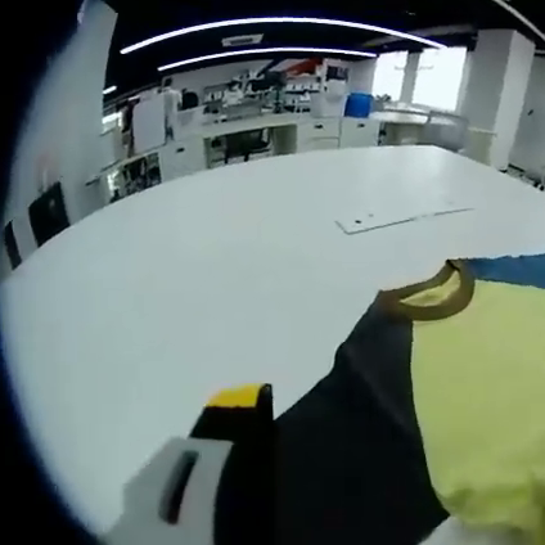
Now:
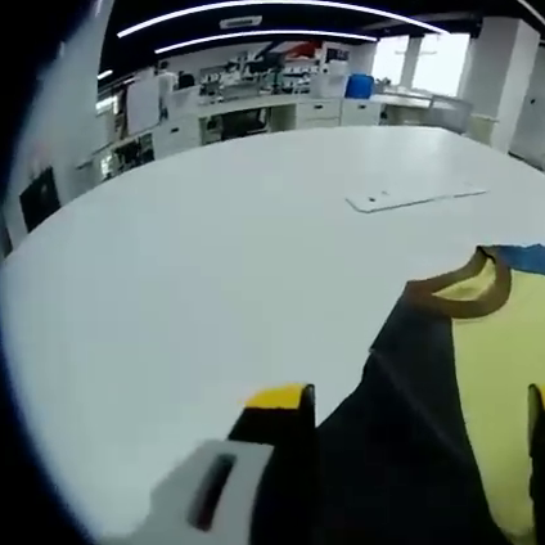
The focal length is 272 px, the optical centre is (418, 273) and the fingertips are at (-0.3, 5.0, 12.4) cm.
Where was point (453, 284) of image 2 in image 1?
[419, 292]
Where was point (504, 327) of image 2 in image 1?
[461, 328]
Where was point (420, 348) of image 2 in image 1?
[385, 347]
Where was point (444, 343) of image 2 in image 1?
[405, 342]
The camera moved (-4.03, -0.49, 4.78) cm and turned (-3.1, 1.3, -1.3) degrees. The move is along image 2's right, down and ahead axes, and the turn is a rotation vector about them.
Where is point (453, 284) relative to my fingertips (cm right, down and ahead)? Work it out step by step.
Same point in image 1: (419, 292)
Lens distortion: small
Corrected for the turn = (419, 292) rotated by (3.1, -1.3, 1.3) degrees = (413, 277)
Shift in x = 413 − 453 = -40 px
Pixels from centre = 413 − 418 = -5 px
Depth = (focal length × move right − pixels from centre × move ahead) / shift = (272 × (-4.03) − (-5) × 4.78) / (-40) = (-1096.16 − (-23.9)) / (-40) = -1072.26 / (-40) = 26.8 cm
Right of the camera = (x − centre x) × depth / focal length = (453 − 418) × 26.8 / 272 = 3.4 cm
Down from the camera = (y − centre y) × depth / focal length = (284 − 273) × 26.8 / 272 = 1.1 cm
Offset = (right, down, depth) − fingertips = (3.4, 1.1, 26.8) − (-0.3, 5.0, 12.4) = (3.7, -3.9, 14.4) cm
Between the fingers? no
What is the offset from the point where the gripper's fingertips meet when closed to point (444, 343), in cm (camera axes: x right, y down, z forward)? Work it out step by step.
Same point in image 1: (405, 342)
Lens distortion: small
Corrected for the turn = (405, 342) rotated by (3.1, -1.3, 1.3) degrees = (398, 326)
Shift in x = 398 − 444 = -46 px
Pixels from centre = 398 − 418 = -20 px
Depth = (focal length × move right − pixels from centre × move ahead) / shift = (272 × (-4.03) − (-20) × 4.78) / (-46) = (-1096.16 − (-95.6)) / (-46) = -1000.56 / (-46) = 21.8 cm
Right of the camera = (x − centre x) × depth / focal length = (444 − 418) × 21.8 / 272 = 2.1 cm
Down from the camera = (y − centre y) × depth / focal length = (343 − 273) × 21.8 / 272 = 5.6 cm
Offset = (right, down, depth) − fingertips = (2.1, 5.6, 21.8) − (-0.3, 5.0, 12.4) = (2.4, 0.6, 9.4) cm
Between the fingers? no
